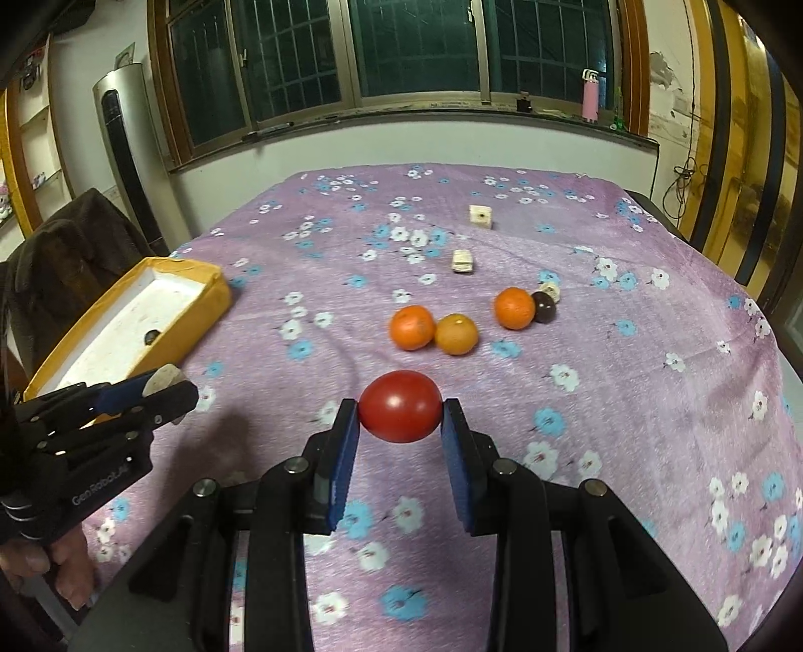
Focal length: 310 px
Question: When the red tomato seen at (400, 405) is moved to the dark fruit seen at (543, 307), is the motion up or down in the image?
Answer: up

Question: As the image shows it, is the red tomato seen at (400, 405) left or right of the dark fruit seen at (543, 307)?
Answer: left

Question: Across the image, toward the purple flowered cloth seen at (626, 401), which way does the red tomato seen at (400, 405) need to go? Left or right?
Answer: right

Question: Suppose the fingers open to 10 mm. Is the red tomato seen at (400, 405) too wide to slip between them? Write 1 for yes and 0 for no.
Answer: 1

